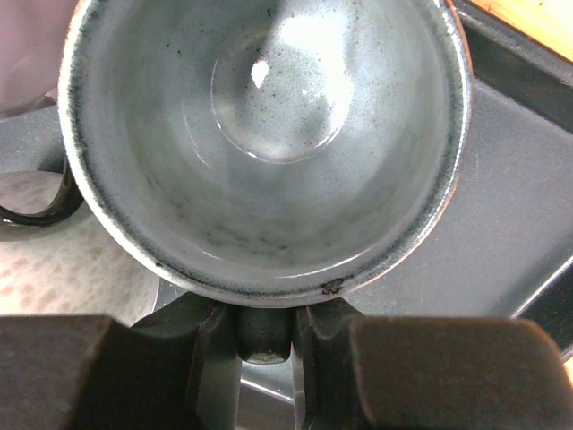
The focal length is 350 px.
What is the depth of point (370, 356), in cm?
3.1
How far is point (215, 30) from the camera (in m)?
0.105
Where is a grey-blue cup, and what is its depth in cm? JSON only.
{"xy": [265, 147], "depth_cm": 12.9}
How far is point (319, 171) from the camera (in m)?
0.123
